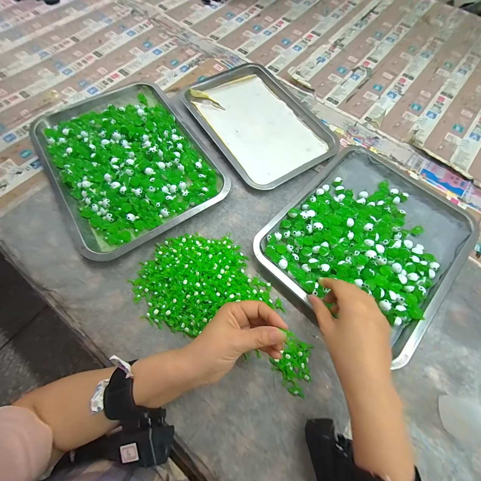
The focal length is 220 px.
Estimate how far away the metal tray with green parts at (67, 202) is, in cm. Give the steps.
Edges: (74, 247), (220, 168)
Physical size ~ 30.9 cm
Size in the image = sqrt((220 - 74)**2 + (247 - 168)**2) = 166 px
Distance = focal length * physical size / size in the image = 220 * 30.9 / 166 = 41.0 cm
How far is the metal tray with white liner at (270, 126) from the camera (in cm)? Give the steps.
Edges: (221, 72), (301, 173)
Physical size ~ 26.9 cm
Size in the image = sqrt((301 - 221)**2 + (173 - 72)**2) = 129 px
Distance = focal length * physical size / size in the image = 220 * 26.9 / 129 = 45.9 cm
